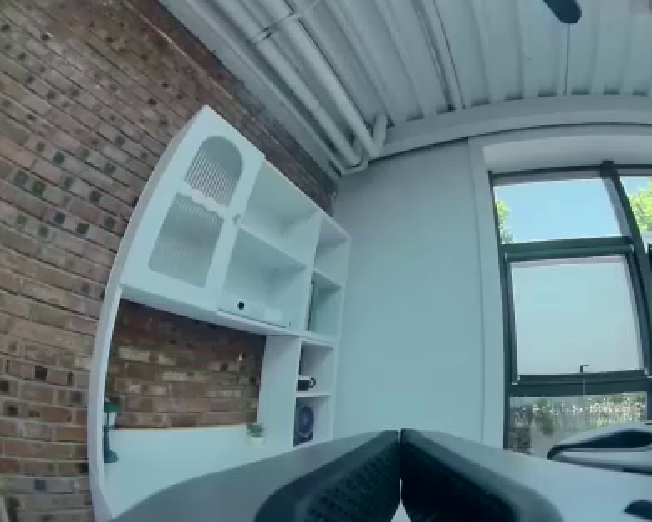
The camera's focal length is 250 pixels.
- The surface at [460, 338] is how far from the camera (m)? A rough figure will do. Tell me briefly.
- Relative to the camera, the surface at [460, 338] sits at a depth of 1.14 metres.
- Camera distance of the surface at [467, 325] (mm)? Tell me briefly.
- From where the picture was taken, the surface at [467, 325] is about 1157 millimetres away.
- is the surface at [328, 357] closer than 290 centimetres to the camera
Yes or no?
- yes
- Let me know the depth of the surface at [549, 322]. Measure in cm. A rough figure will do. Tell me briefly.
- The surface at [549, 322] is at a depth of 119 centimetres.
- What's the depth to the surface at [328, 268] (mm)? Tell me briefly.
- The range from the camera to the surface at [328, 268] is 1610 millimetres.
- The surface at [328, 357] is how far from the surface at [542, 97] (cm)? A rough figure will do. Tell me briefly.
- The straight-line distance between the surface at [542, 97] and the surface at [328, 357] is 236 centimetres.
